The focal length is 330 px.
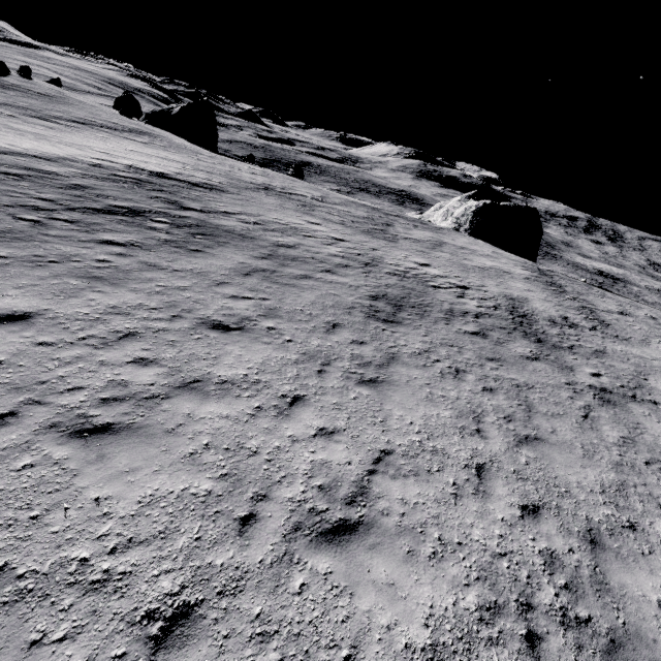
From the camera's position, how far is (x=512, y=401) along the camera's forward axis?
382 inches

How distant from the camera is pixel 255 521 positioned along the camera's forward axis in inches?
188

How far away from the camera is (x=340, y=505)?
210 inches

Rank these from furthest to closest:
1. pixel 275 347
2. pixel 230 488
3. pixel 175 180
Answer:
pixel 175 180 → pixel 275 347 → pixel 230 488

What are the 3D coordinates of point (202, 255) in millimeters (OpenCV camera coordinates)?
(-4909, -2882, 12719)

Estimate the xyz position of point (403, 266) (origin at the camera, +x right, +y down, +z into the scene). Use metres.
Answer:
(4.25, -3.71, 19.30)

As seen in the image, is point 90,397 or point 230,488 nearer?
point 230,488

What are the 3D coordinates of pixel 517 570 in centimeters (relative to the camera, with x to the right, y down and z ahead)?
(294, 377, 519)

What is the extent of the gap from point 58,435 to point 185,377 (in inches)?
88.6

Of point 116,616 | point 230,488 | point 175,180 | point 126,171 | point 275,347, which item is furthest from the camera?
point 175,180

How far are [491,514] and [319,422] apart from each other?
3.54 meters

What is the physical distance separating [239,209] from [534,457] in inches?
760

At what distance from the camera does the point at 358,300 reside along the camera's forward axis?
13.3m

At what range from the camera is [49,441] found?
497 cm

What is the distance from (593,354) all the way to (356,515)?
15364 mm

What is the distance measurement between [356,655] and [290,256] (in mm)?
13861

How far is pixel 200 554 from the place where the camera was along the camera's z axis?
423 cm

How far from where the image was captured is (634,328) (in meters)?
20.9

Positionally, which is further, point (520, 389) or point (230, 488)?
point (520, 389)

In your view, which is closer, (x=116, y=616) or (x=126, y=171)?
(x=116, y=616)

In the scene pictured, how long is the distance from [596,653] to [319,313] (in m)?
9.30

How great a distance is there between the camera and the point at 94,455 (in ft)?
16.3

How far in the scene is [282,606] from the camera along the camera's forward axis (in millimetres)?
3984
